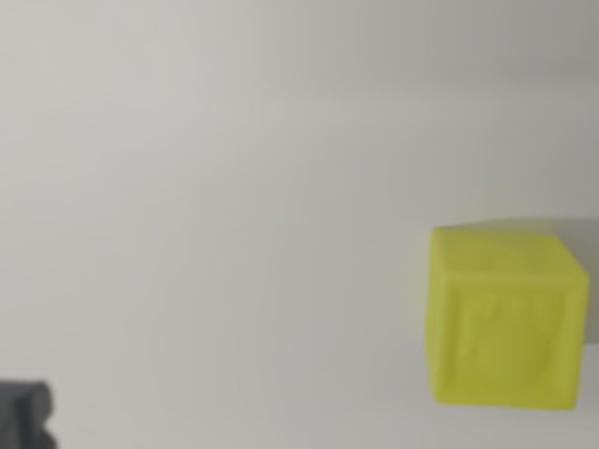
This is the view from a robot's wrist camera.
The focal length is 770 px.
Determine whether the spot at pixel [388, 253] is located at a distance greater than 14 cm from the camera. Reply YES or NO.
YES

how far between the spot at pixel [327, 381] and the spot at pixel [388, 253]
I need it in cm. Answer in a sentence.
Measured in 3D, the distance from the spot at pixel [327, 381] to the spot at pixel [388, 253] is 6.7 cm.

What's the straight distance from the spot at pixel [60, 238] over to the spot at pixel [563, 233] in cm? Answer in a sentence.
The spot at pixel [563, 233] lies at a distance from the spot at pixel [60, 238] of about 21.5 cm.

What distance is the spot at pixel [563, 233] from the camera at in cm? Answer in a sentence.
Looking through the camera, the spot at pixel [563, 233] is about 31.8 cm away.

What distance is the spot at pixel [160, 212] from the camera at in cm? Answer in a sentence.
The range from the camera to the spot at pixel [160, 212] is 33.4 cm.

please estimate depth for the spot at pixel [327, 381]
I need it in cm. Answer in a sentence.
The range from the camera to the spot at pixel [327, 381] is 35.0 cm.

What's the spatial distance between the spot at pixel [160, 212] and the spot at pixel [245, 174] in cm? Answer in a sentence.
The spot at pixel [160, 212] and the spot at pixel [245, 174] sit about 4.1 cm from each other.

